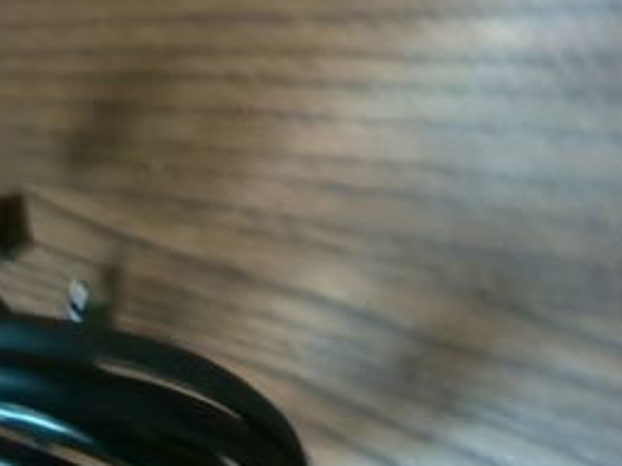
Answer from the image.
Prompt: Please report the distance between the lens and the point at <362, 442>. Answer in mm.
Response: around 188 millimeters

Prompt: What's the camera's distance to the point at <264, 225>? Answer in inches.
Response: around 7 inches

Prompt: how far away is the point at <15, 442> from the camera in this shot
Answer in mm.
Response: around 100 millimeters

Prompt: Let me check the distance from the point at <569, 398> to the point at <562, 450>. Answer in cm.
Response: around 1 centimeter

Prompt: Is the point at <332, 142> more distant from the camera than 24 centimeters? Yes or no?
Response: no

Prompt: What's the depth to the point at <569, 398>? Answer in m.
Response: around 0.17 meters

